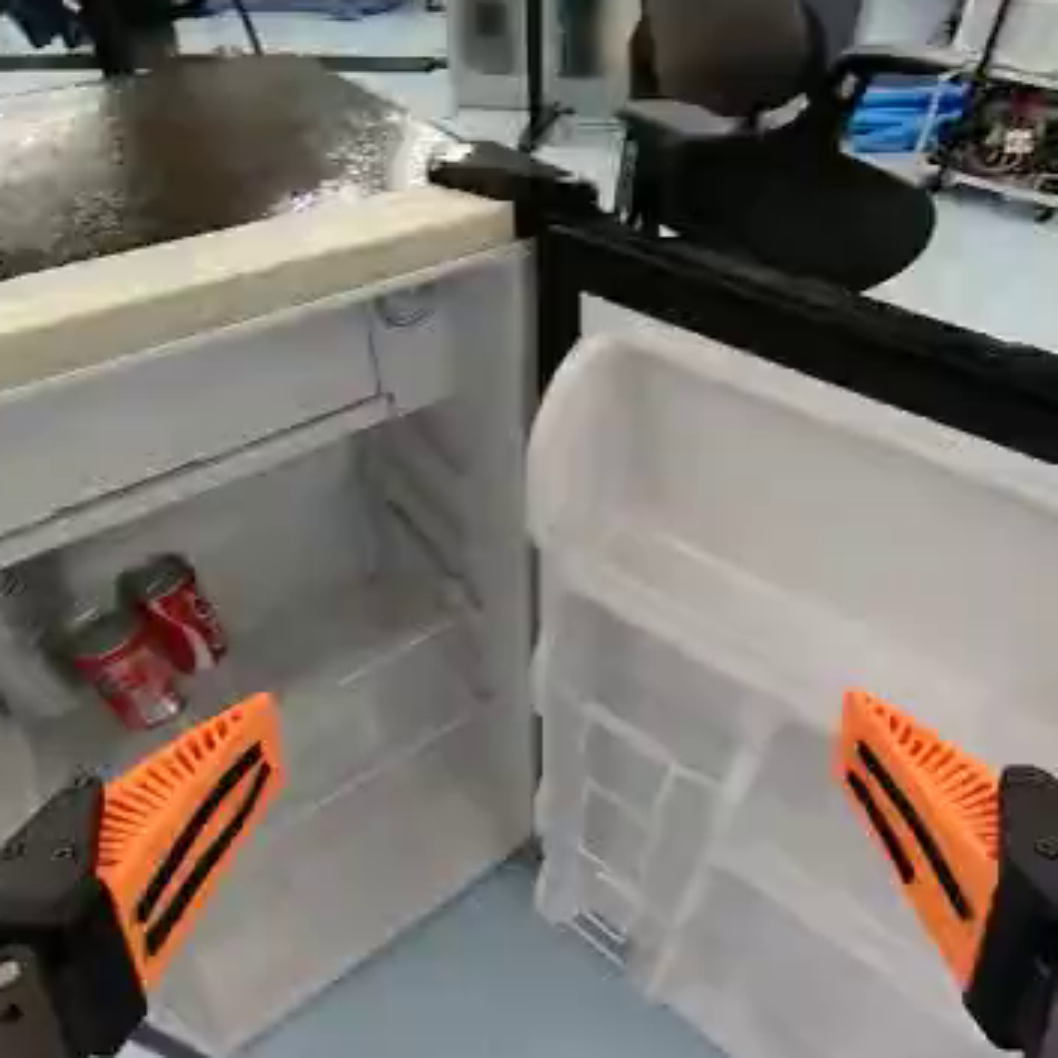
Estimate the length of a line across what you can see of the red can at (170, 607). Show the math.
True span ≈ 10.2 cm
Opposite edges: (147, 564), (202, 667)
Span in pixels = sqrt((202 - 147)^2 + (667 - 564)^2) = 117 px
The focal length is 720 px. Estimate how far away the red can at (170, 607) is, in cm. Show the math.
Distance = focal length * true span / span in pixels = 720 * 10.2 / 117 = 62.8 cm
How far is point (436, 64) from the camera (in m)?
3.742
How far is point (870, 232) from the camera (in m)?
1.277
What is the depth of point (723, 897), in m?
0.548
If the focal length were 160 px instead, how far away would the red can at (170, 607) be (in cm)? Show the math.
Distance = focal length * true span / span in pixels = 160 * 10.2 / 117 = 13.9 cm
